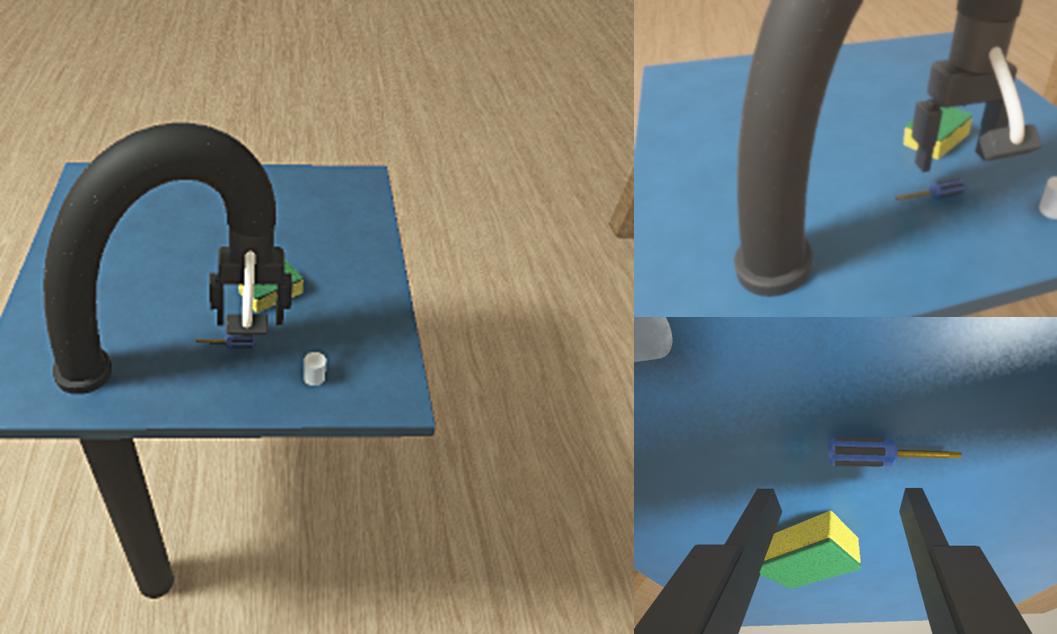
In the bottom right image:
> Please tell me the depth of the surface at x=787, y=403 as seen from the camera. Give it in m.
0.119 m
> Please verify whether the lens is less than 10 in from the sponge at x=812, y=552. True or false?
true
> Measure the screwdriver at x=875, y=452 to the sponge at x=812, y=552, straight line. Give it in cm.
11.3 cm
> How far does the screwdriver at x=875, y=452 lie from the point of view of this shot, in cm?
12.2 cm
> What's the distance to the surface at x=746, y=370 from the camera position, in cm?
10.6 cm
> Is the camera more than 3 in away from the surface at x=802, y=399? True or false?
true
